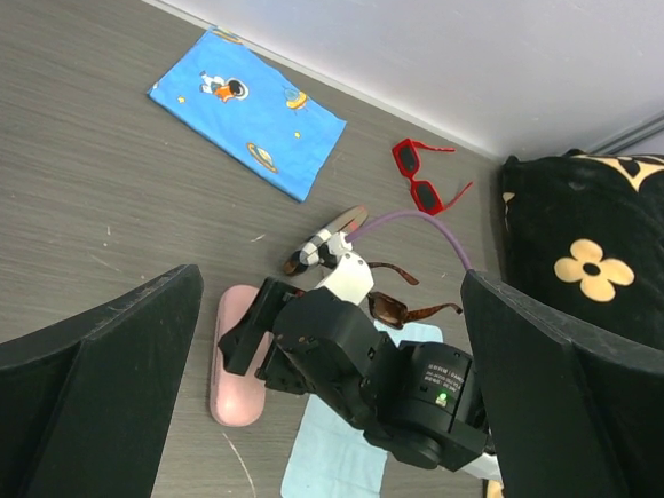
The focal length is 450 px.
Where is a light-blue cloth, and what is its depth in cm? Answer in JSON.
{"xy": [234, 97], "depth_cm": 67.8}
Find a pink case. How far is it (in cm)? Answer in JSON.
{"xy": [236, 395], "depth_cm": 49.0}
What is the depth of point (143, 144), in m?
0.581
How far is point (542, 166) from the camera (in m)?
0.857
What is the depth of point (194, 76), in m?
0.653
